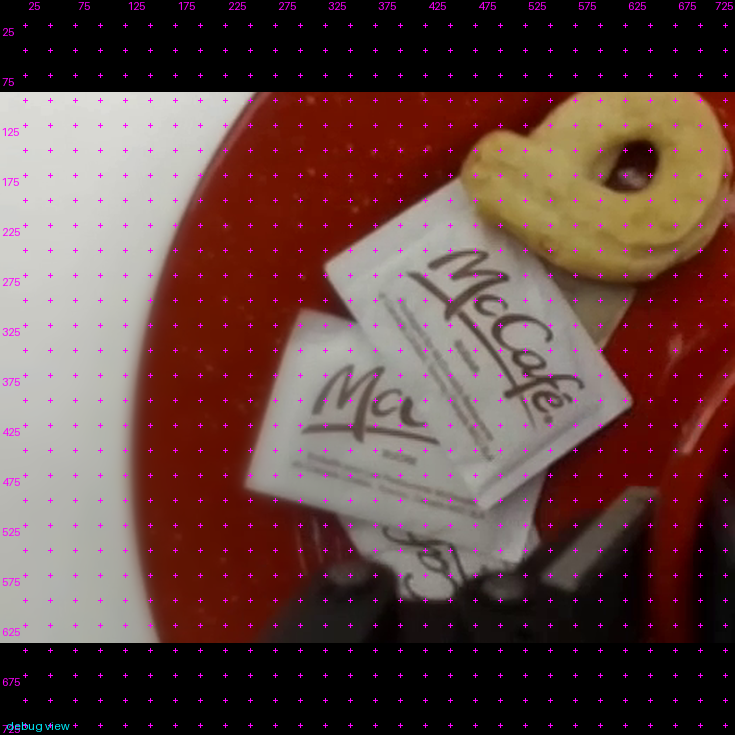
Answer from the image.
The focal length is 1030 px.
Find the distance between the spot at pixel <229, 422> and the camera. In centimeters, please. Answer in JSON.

{"answer_cm": 23.3}

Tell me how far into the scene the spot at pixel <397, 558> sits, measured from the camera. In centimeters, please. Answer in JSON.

{"answer_cm": 23.9}

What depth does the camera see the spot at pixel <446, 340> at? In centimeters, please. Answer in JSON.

{"answer_cm": 22.5}

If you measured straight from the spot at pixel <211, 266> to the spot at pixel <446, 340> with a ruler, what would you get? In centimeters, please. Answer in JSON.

{"answer_cm": 5.3}

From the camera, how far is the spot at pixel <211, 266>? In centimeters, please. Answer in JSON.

{"answer_cm": 22.8}

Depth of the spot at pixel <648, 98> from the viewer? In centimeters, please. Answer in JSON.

{"answer_cm": 21.1}

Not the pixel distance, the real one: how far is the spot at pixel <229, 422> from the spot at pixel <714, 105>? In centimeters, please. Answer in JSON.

{"answer_cm": 12.6}

